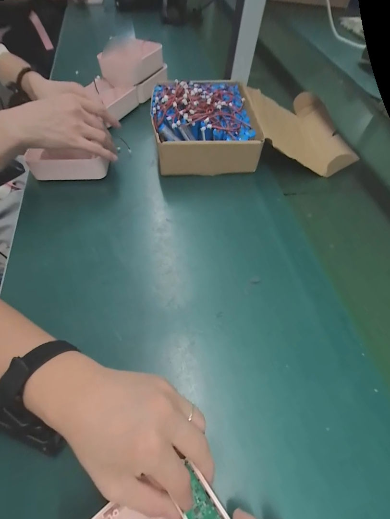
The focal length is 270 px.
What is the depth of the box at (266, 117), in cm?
53.3
